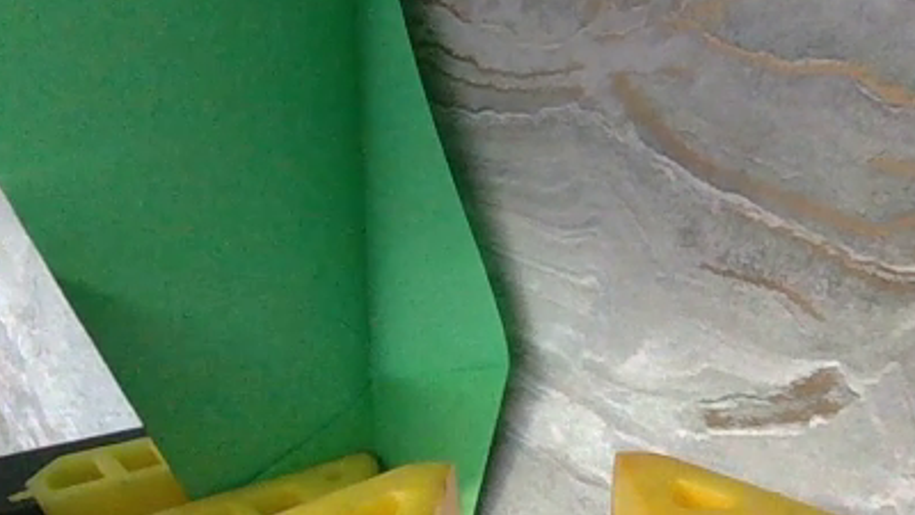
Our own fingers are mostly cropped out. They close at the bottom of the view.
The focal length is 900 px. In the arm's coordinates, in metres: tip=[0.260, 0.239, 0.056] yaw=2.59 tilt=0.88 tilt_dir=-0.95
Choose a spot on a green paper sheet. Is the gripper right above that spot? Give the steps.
Green paper sheet: pixel (191, 99)
Spot straight below the gripper: (758, 395)
Error right in the picture ≈ -0.082 m
Error up in the picture ≈ 0.039 m
Picture right, in the arm's axes = (cos(yaw), sin(yaw)) = (cos(2.59), sin(2.59)) = (-0.852, 0.524)
Picture up, in the arm's axes = (-sin(yaw), cos(yaw)) = (-0.524, -0.852)
Move = error right × picture right + error up × picture up = -0.082 × (-0.852, 0.524) + 0.039 × (-0.524, -0.852) = (0.049, -0.076) m
Target = tip + move = (0.260, 0.239) + (0.049, -0.076) = (0.309, 0.163) m
Distance to move = √(0.049² + (-0.076)²) = 0.090 m
Lined up (within 0.02 m)? 0.090 ≥ 0.02, so no
